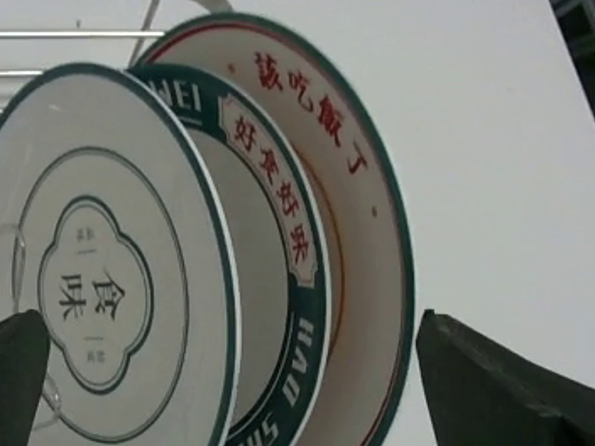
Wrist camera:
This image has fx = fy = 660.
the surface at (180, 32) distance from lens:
26.0 centimeters
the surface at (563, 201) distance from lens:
56.5 centimeters
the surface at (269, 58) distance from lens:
24.0 centimeters
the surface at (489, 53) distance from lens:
57.9 centimeters
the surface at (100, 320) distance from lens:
22.4 centimeters
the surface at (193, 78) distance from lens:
24.1 centimeters
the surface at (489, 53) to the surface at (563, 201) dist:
14.1 centimeters
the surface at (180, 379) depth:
19.9 centimeters
